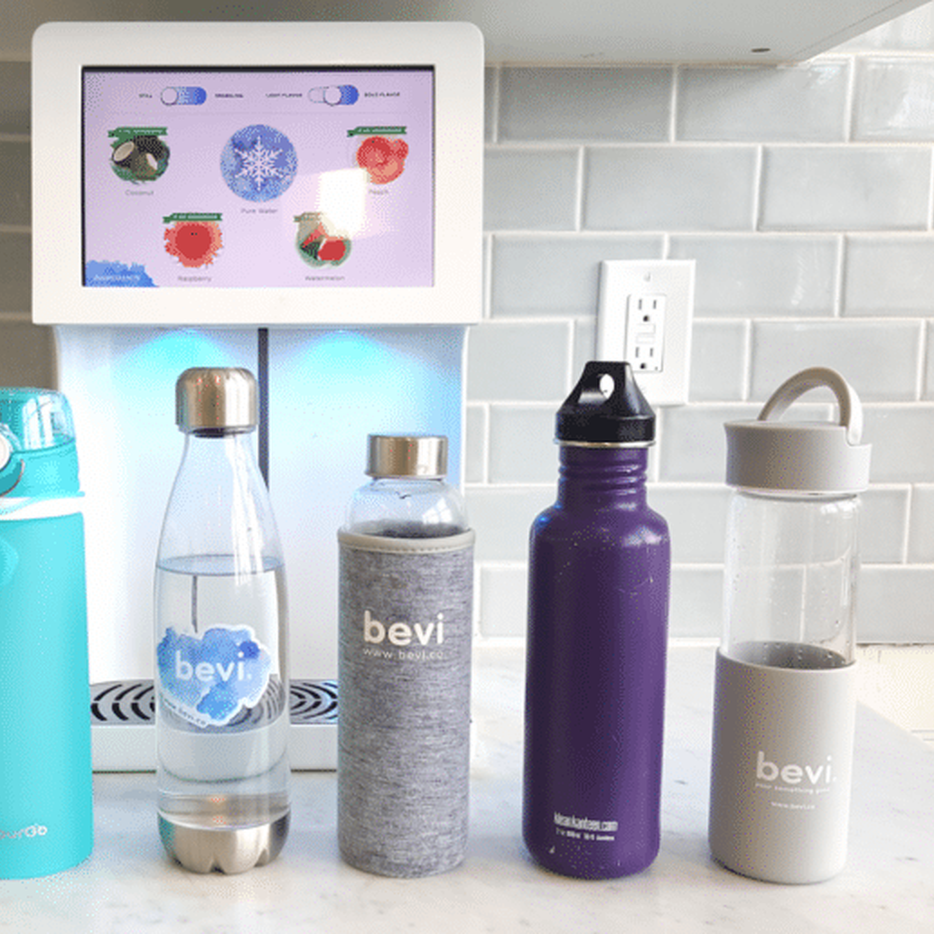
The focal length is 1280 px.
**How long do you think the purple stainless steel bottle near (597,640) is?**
About 25.4 centimeters.

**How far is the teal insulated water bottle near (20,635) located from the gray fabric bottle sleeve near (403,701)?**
About 19.4 centimeters.

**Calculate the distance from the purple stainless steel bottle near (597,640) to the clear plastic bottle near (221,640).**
About 18.8 centimeters.

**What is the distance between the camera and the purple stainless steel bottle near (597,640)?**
About 63.4 centimeters.

